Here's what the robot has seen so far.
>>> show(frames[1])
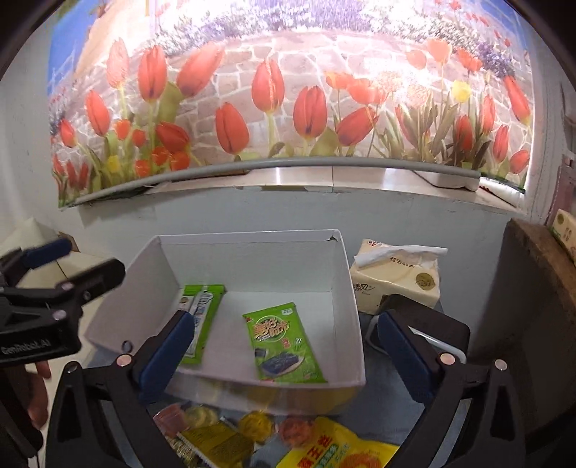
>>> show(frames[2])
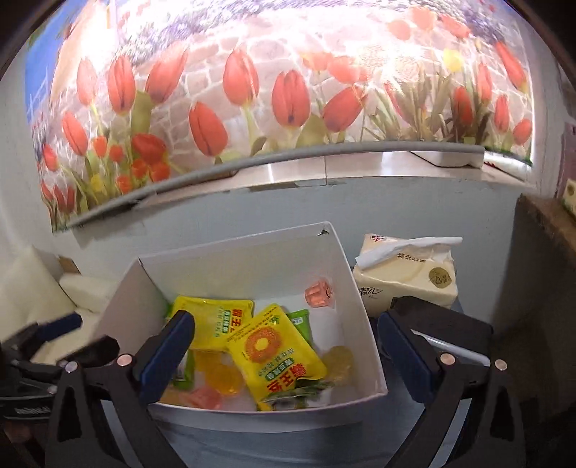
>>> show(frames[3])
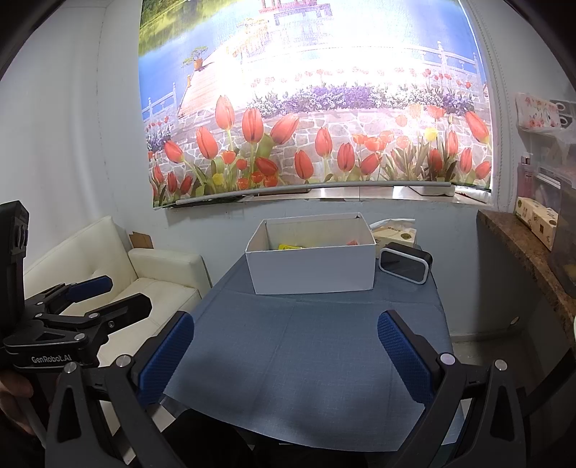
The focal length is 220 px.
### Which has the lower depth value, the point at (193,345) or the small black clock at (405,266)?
The point at (193,345).

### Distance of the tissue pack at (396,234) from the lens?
~54.3 cm.

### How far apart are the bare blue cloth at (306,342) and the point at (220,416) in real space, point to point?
~20.6 cm.

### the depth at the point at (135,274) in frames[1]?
~26.4 cm.

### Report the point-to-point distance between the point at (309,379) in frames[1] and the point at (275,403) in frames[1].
~7.5 cm.

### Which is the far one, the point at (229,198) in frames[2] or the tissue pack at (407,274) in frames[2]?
The point at (229,198) in frames[2].

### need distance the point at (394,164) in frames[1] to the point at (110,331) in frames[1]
~51.9 cm.

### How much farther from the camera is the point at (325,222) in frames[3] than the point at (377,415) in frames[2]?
46.4 cm.

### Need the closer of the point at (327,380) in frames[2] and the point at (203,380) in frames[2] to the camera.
The point at (327,380) in frames[2].

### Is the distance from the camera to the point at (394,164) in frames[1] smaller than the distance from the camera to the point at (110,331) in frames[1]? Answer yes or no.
No.

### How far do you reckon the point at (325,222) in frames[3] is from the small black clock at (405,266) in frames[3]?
~26.2 cm.

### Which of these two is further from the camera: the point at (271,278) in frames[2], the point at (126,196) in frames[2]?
The point at (126,196) in frames[2].

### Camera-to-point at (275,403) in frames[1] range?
~16.6 cm.

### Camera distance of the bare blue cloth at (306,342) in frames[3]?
~38.4 cm.

